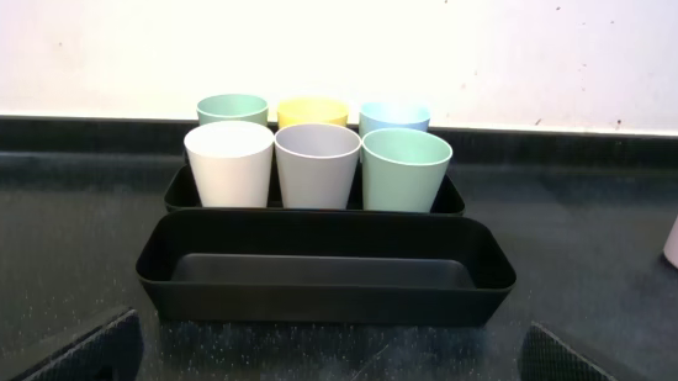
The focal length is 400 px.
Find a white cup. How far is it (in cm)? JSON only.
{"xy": [227, 146], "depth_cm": 35.4}
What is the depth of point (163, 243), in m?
0.311
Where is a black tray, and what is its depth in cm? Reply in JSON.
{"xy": [236, 264], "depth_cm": 33.1}
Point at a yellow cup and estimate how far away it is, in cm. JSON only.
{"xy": [303, 110], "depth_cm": 39.6}
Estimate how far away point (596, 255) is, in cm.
35.7
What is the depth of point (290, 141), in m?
0.366
